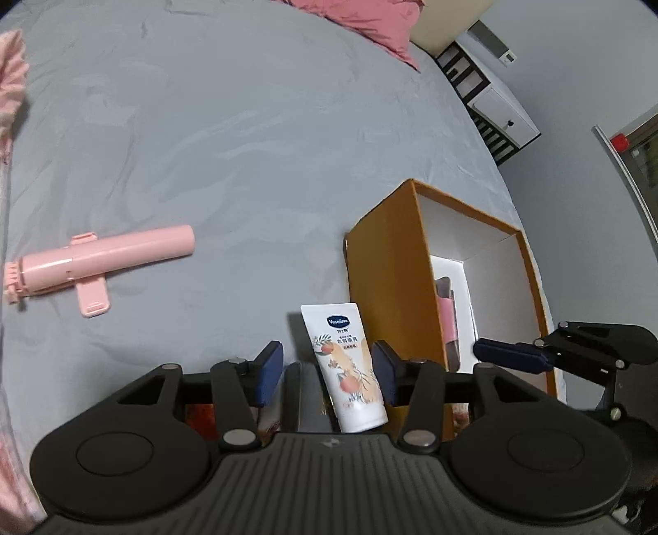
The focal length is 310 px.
What is the depth value of the tube @ (345, 361) (m)? Just the number.
0.241
is the camera less than 0.2m away from the orange box @ (390, 280)
(Y/N)
N.
between point (67, 333) and the grey bed @ (254, 136) which is further from camera
grey bed @ (254, 136)
How far away from the viewer does point (335, 198) sit (m)? Just the number.
0.382
Distance of point (323, 415) from the lens (m)? Just the number.
0.231
How much more distant than point (256, 289) is point (259, 40) (m)? Just the number.
0.178
